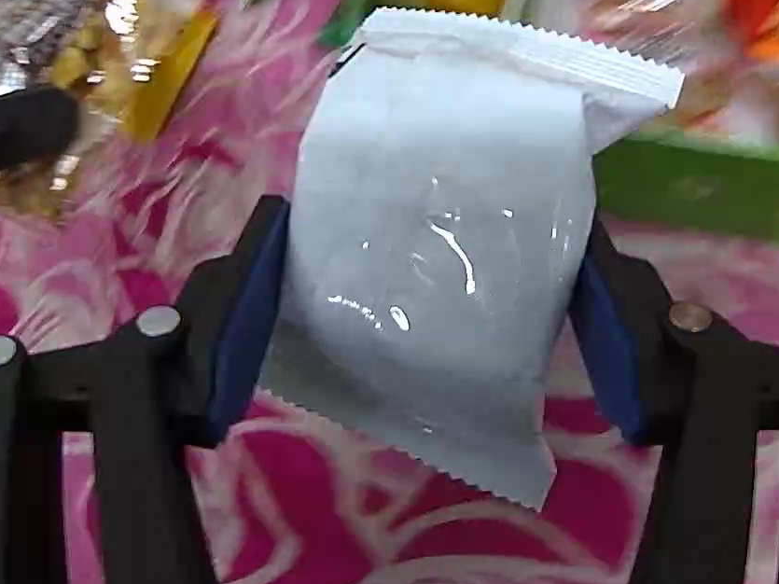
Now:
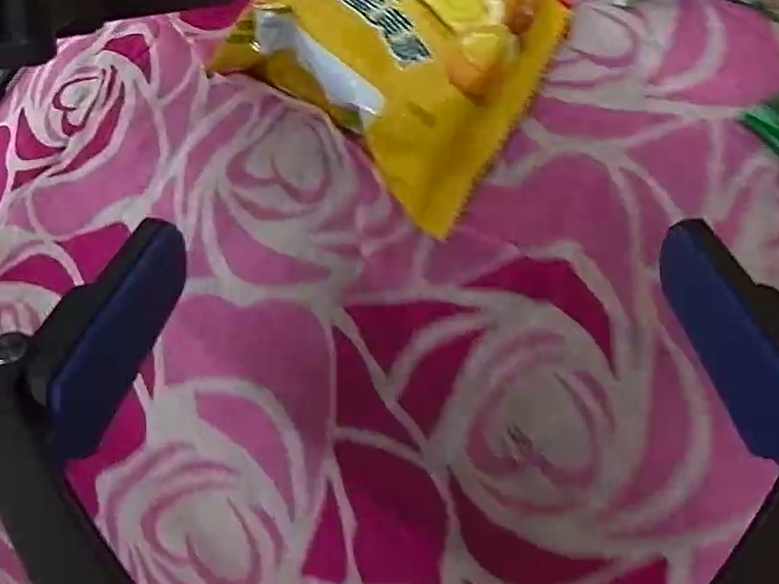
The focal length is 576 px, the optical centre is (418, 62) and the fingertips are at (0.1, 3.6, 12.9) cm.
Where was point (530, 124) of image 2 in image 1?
[194, 82]
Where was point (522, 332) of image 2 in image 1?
[195, 179]
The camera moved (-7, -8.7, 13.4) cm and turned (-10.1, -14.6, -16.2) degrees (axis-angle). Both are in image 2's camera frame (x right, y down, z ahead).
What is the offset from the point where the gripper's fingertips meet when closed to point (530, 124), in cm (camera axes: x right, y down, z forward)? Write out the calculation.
Match in image 1: (194, 82)
Lens distortion: small
Corrected for the turn = (194, 82) rotated by (10.1, 14.6, 16.2) degrees = (364, -58)
Disparity in y = -58 - 124 = -182 px
Pixels from centre = -58 - 62 = -120 px
Depth = (focal length * move down - pixels from centre * move ahead) / disparity = (576 * (-8.7) - (-120) * 13.4) / (-182) = (-5011.2 - (-1608)) / (-182) = -3403.2 / (-182) = 18.7 cm
Right of the camera = (x - centre x) * depth / focal length = (530 - 418) * 18.7 / 576 = 3.6 cm
Down from the camera = (y - centre y) * depth / focal length = (124 - 62) * 18.7 / 576 = 2.0 cm
Offset = (right, down, depth) - fingertips = (3.6, 2.0, 18.7) - (0.1, 3.6, 12.9) = (3.5, -1.6, 5.8) cm
Would closing now pinch that exact spot? no
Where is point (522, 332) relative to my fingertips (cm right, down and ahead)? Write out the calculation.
Match in image 1: (195, 179)
Lens distortion: noticeable, but triangulation still works here
Corrected for the turn = (195, 179) rotated by (10.1, 14.6, 16.2) degrees = (344, 31)
Disparity in y = 31 - 332 = -301 px
Pixels from centre = 31 - 62 = -31 px
Depth = (focal length * move down - pixels from centre * move ahead) / disparity = (576 * (-8.7) - (-31) * 13.4) / (-301) = (-5011.2 - (-415.4)) / (-301) = -4595.8 / (-301) = 15.3 cm
Right of the camera ≈ 3.0 cm
Down from the camera ≈ 7.9 cm
Offset = (right, down, depth) - fingertips = (3.0, 7.9, 15.3) - (0.1, 3.6, 12.9) = (2.9, 4.3, 2.4) cm
Would closing now pinch that exact spot? no
